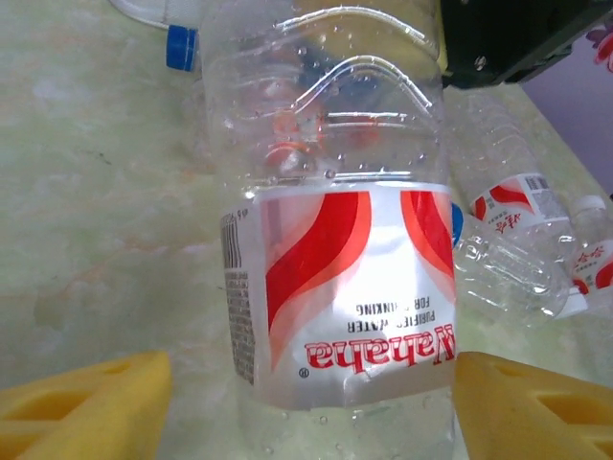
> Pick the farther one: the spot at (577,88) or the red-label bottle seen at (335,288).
Looks like the spot at (577,88).
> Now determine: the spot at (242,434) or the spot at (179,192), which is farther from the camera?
The spot at (179,192) is the more distant one.
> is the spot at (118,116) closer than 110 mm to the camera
nope
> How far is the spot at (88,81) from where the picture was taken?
Its depth is about 270 mm.
